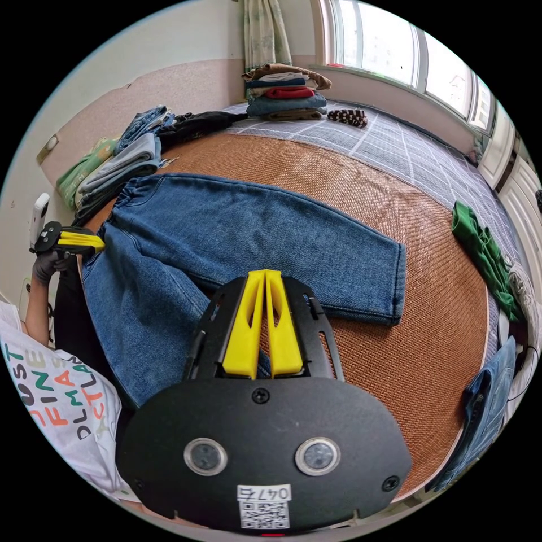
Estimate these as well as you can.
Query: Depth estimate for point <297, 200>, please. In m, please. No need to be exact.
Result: 0.34 m
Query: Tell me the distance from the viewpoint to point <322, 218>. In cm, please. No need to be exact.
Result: 32 cm
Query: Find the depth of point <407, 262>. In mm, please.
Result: 288 mm
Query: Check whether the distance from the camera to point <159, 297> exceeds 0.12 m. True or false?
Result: True
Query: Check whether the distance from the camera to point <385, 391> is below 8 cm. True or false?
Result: False
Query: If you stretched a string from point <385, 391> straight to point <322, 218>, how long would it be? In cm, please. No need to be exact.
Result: 36 cm
